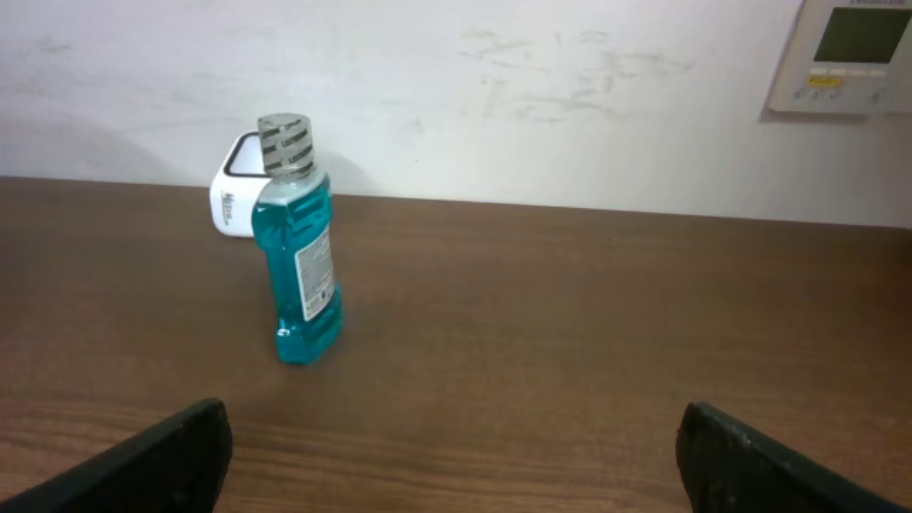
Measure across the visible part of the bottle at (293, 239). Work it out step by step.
Physical size: about 17.6 cm
Edges: (281, 115), (306, 363)
Size in the image = sqrt((306 - 281)^2 + (363 - 115)^2) = 249 px
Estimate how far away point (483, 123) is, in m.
0.580
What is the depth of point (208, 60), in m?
0.566
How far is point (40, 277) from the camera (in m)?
0.441
